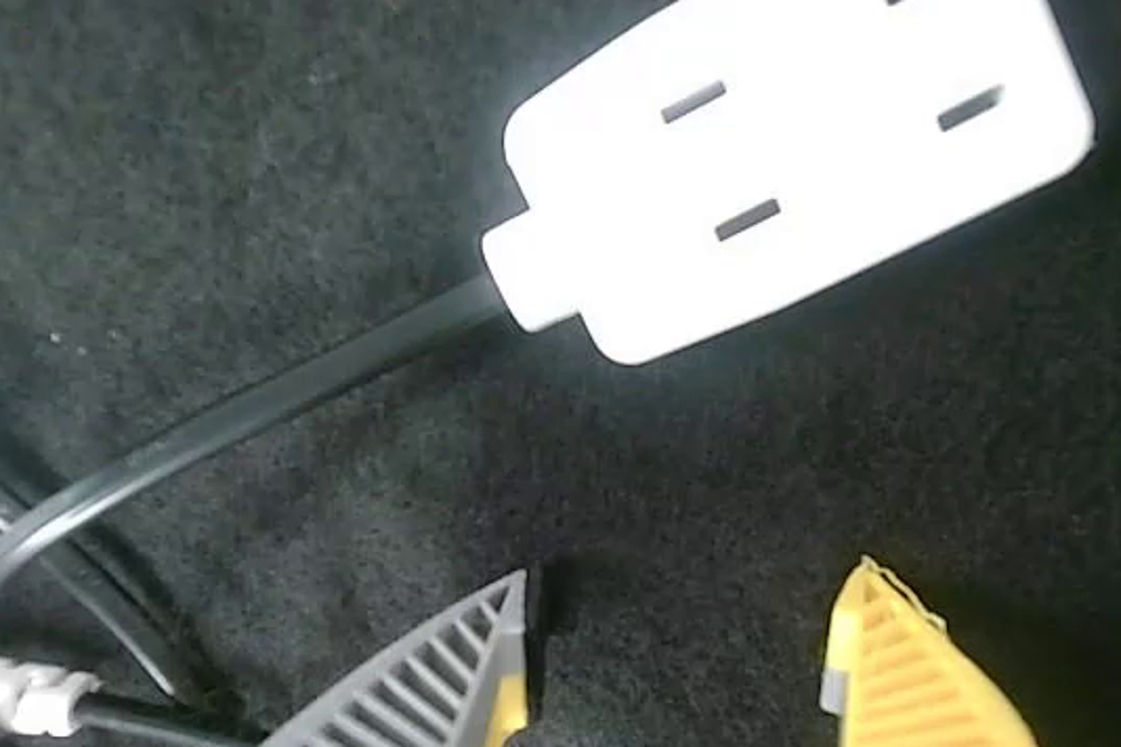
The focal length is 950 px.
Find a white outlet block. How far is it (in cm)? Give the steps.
Pixel: (792, 154)
Edge pixels: (489, 265), (1046, 3)
Apparent size = √((1046 − 489)² + (265 − 3)²) = 616 px
Real size ≈ 5.7 cm
Distance from the camera = focal length × real size ÷ apparent size = 950 × 5.7 ÷ 616 = 8.8 cm
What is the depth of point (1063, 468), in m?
0.11
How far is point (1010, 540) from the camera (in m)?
0.12
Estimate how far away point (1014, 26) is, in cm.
8.6
